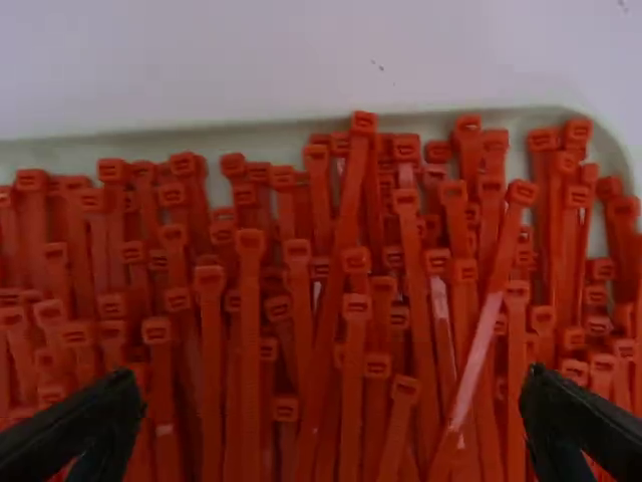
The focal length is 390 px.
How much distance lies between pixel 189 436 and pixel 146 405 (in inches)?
0.73

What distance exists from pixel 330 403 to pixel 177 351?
0.055 m

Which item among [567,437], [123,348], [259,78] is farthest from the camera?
[259,78]

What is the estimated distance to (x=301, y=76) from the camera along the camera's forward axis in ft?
0.527

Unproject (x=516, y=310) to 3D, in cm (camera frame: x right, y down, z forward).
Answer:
(6.4, 2.3, 13.5)

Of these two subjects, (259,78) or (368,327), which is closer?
(368,327)

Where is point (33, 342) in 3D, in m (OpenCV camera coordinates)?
(-0.100, 0.033, 0.131)

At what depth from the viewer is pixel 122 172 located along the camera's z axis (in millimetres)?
141

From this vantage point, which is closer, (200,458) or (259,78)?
(200,458)

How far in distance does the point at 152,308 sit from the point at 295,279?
5.5cm

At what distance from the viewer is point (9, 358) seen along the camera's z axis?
135mm

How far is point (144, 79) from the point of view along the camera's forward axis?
6.24 inches

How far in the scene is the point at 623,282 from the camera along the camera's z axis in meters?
0.147

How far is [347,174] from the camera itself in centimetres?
13.8

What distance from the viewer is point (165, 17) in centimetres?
16.1

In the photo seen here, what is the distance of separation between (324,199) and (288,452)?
8.8 cm

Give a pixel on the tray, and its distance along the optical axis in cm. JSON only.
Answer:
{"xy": [202, 139], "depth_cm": 14.9}

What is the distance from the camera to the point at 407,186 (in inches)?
5.70
